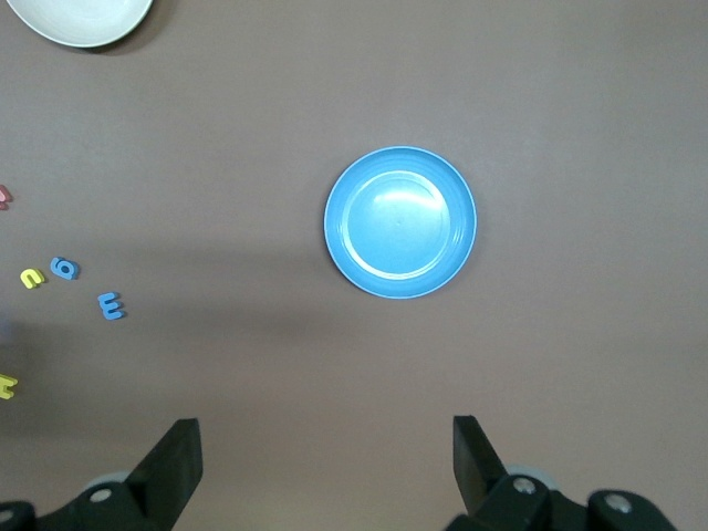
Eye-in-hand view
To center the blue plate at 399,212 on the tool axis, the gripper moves 73 mm to the right and 84 mm up.
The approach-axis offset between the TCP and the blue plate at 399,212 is 419 mm.
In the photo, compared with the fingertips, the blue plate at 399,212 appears higher.
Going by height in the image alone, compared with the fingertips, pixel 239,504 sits lower.
